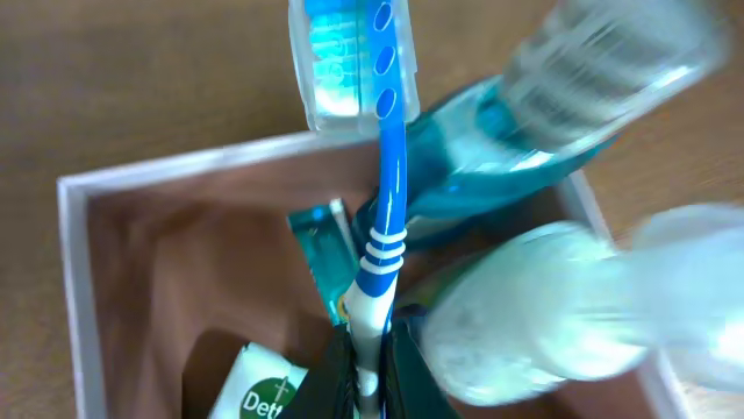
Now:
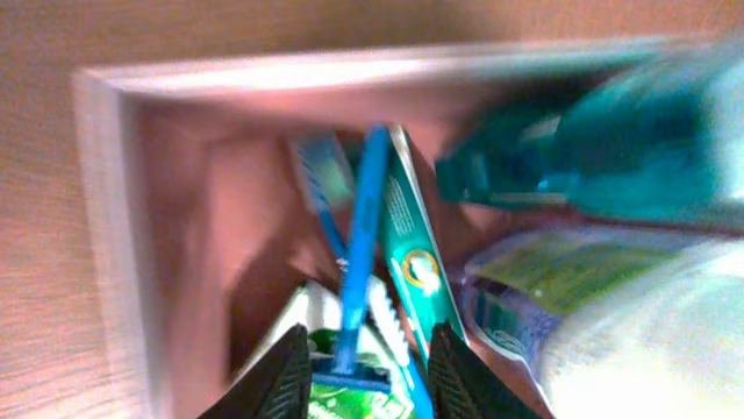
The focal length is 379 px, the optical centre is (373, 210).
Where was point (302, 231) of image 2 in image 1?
[247, 299]
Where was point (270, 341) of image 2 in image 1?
[218, 403]
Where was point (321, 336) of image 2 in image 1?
[265, 389]
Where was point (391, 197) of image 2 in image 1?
[320, 254]
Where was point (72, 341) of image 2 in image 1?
out of view
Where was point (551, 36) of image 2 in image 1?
hidden
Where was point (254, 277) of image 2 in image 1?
[203, 351]
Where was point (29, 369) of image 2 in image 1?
out of view
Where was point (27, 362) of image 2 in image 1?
out of view
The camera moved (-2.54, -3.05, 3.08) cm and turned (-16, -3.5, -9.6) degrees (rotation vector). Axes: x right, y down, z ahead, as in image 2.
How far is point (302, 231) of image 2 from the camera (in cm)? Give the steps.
Match in image 1: (247, 299)
Lens distortion: small
Without the rotation = (247, 299) rotated by (16, 3.5, 9.6) degrees = (270, 172)
Disparity in y = 172 - 231 = -59 px
Pixels from centre = 172 - 210 = -38 px
Depth = (focal length × move down - pixels from centre × move ahead) / disparity = (379 × (-3.05) - (-38) × 3.08) / (-59) = (-1155.95 - (-117.04)) / (-59) = -1038.91 / (-59) = 17.6 cm
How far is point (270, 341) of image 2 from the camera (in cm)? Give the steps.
Match in image 1: (218, 403)
Lens distortion: small
Without the rotation = (218, 403) rotated by (16, 3.5, 9.6) degrees = (238, 258)
Disparity in y = 258 - 341 = -83 px
Pixels from centre = 258 - 210 = 48 px
Depth = (focal length × move down - pixels from centre × move ahead) / disparity = (379 × (-3.05) - 48 × 3.08) / (-83) = (-1155.95 - 147.84) / (-83) = -1303.79 / (-83) = 15.7 cm
